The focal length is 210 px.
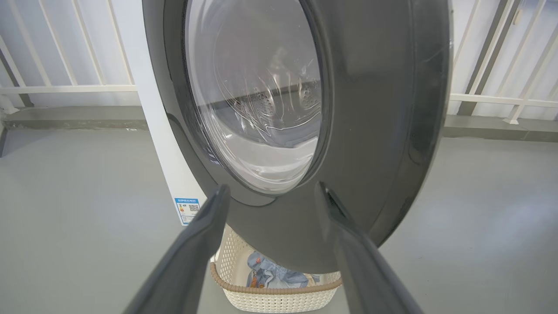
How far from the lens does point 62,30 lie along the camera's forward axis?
1.07 m

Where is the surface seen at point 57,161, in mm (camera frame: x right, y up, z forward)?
(-1053, -37, 971)

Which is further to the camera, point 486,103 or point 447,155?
point 486,103

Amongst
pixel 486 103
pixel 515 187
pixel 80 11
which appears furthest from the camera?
pixel 486 103

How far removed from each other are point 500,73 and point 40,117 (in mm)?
2851

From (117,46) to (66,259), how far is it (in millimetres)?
1078

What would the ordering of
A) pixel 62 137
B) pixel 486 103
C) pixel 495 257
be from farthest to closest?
pixel 486 103 > pixel 62 137 > pixel 495 257

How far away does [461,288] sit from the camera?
0.51m

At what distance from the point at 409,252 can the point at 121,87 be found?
5.225ft

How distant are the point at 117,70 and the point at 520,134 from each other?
2455 millimetres

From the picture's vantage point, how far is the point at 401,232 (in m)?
0.66

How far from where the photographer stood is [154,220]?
0.68m

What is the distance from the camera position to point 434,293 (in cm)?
50.2

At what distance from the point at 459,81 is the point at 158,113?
1.64m

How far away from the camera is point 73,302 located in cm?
45.8

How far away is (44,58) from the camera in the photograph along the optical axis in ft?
3.73

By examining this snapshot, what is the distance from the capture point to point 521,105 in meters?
1.30

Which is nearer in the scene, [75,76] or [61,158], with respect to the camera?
[61,158]

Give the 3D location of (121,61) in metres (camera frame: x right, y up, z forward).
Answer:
(-0.873, 0.508, 1.156)

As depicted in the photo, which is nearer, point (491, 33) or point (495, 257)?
point (495, 257)

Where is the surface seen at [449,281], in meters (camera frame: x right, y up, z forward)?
(0.424, -0.323, 0.525)

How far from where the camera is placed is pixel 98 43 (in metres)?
1.12

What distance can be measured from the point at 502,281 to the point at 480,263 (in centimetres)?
5.9
